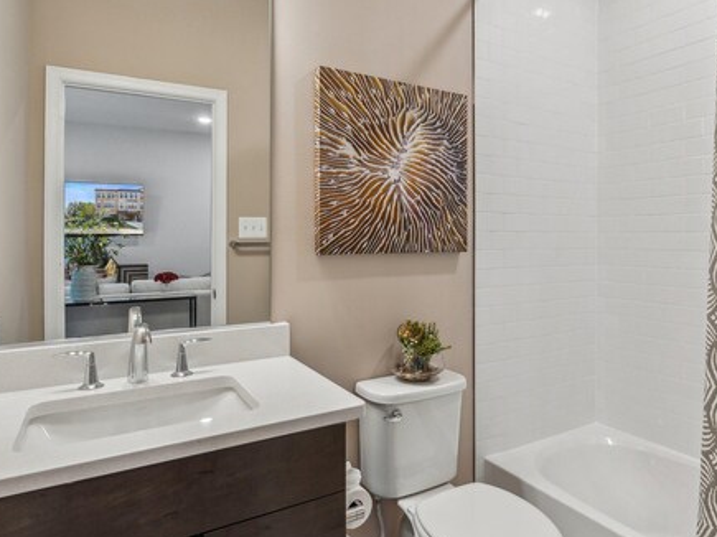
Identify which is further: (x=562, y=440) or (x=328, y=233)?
(x=562, y=440)

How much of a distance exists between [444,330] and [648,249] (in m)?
1.01

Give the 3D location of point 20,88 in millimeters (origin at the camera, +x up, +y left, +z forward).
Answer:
(472, 868, 1485)

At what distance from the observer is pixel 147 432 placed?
117 cm

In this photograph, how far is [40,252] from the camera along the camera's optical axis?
153cm

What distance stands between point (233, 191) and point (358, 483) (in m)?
0.97

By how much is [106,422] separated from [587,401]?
6.73ft

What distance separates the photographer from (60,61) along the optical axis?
1.50 m

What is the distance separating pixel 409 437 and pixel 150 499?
0.91m

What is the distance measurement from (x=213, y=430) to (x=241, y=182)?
835mm

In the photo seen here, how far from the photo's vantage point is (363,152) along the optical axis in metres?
1.87

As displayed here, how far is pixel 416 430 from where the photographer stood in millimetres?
1825

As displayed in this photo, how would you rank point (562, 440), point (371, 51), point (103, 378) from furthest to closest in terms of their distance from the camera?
point (562, 440) → point (371, 51) → point (103, 378)

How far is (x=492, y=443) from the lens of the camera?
7.37 ft

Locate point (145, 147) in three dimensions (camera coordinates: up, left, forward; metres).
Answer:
(0.35, 0.60, 1.60)

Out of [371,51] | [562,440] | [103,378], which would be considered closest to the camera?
[103,378]

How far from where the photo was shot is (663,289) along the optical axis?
219 cm

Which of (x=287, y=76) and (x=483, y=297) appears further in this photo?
(x=483, y=297)

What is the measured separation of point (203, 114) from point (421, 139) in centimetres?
76

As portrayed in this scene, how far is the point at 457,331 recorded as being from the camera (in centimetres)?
216

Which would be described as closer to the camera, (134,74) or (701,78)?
(134,74)

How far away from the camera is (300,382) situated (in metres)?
1.49

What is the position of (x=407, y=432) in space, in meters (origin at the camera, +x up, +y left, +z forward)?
(-0.55, -0.17, 1.81)
